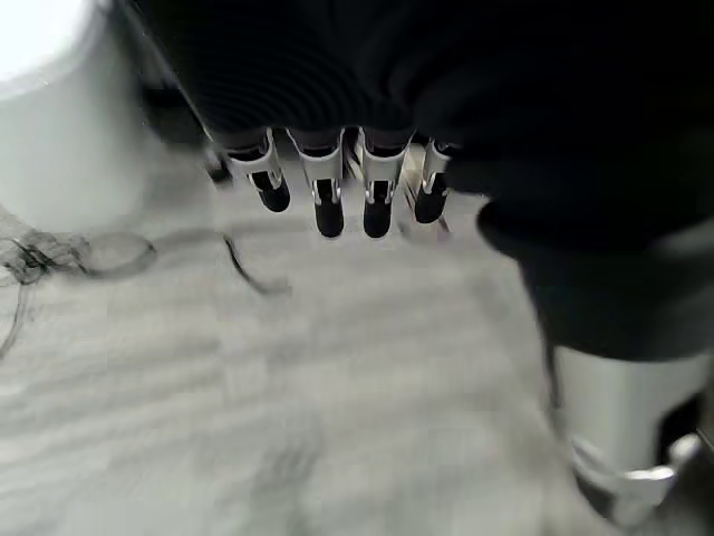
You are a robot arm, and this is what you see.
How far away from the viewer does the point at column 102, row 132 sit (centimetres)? 68 centimetres
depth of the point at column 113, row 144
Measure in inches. 28 inches
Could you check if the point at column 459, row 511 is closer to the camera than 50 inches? Yes
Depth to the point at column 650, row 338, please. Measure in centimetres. 9 centimetres
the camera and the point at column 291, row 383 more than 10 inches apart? Yes
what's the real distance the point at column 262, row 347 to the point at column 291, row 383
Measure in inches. 4 inches
